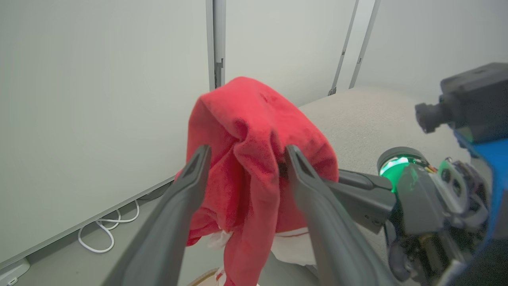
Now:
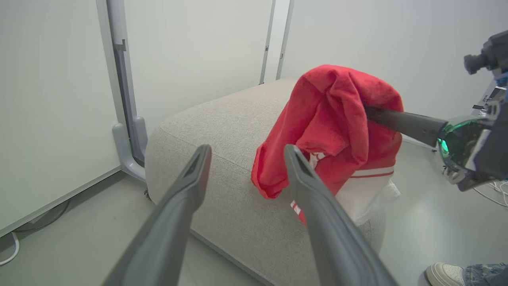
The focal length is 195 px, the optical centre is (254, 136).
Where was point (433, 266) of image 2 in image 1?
out of view
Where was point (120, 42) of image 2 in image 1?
[219, 60]
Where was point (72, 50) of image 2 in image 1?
[188, 69]
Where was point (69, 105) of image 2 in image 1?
[182, 111]
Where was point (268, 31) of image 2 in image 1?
[347, 35]
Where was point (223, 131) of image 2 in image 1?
hidden
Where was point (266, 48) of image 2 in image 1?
[342, 52]
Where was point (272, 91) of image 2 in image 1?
[348, 104]
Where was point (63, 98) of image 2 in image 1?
[179, 105]
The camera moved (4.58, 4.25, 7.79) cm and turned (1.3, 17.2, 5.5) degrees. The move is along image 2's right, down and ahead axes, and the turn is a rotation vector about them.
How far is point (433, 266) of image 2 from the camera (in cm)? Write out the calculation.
In image 1: out of view, so can't triangulate
Estimated depth ≈ 54.3 cm
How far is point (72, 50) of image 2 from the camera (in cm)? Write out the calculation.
In image 1: (188, 69)
Lens distortion: too large to triangulate
Estimated depth ≈ 47.1 cm
